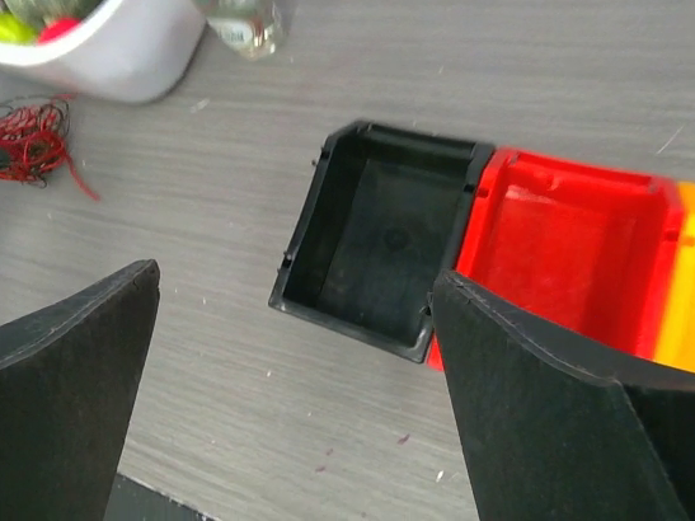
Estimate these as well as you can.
Seen through the front of a slide of this image, which side holds the yellow bin at pixel (682, 339), right or left?
Answer: right
From the viewpoint of someone looking back toward the camera, is the red plastic bin at pixel (572, 240) on their right or left?
Answer: left
